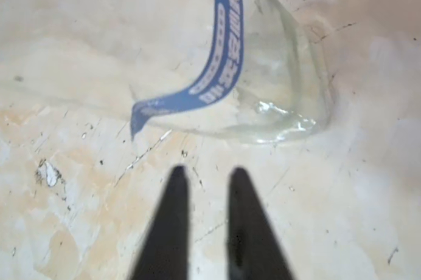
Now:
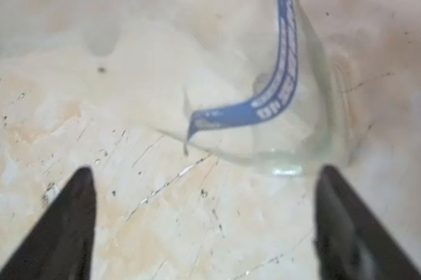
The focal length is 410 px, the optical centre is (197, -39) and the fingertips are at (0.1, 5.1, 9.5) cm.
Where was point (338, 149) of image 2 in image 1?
[312, 109]
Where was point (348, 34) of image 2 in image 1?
out of view
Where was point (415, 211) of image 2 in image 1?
[376, 149]
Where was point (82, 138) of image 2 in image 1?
[68, 115]
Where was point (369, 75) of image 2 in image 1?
[332, 27]
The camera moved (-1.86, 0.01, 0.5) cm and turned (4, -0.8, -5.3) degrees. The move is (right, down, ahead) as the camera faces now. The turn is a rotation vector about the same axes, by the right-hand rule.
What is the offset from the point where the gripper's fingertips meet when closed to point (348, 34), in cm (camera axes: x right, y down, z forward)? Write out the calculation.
Same point in image 1: out of view, so can't triangulate
Depth by eye ≈ 24.1 cm
Right of the camera ≈ 8.8 cm
Down from the camera ≈ 4.0 cm
Offset = (right, down, depth) − fingertips = (8.8, 4.0, 24.1) − (0.1, 5.1, 9.5) = (8.7, -1.1, 14.6) cm
Between the fingers? no
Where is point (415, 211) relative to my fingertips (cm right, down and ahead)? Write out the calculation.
Same point in image 1: (376, 149)
Lens distortion: small
Corrected for the turn = (376, 149) rotated by (-4, 0.8, 5.3) degrees = (369, 203)
Disparity in x = 369 − 415 = -46 px
Pixels from centre = 369 − 197 = 172 px
Depth = (focal length × move right − pixels from centre × move ahead) ÷ disparity = (410 × (-1.86) − 172 × 0.5) ÷ (-46) = (-762.6 − 86) ÷ (-46) = -848.6 ÷ (-46) = 18.4 cm
Right of the camera ≈ 9.7 cm
Down from the camera ≈ 10.5 cm
Offset = (right, down, depth) − fingertips = (9.7, 10.5, 18.4) − (0.1, 5.1, 9.5) = (9.6, 5.4, 8.9) cm
Between the fingers? no
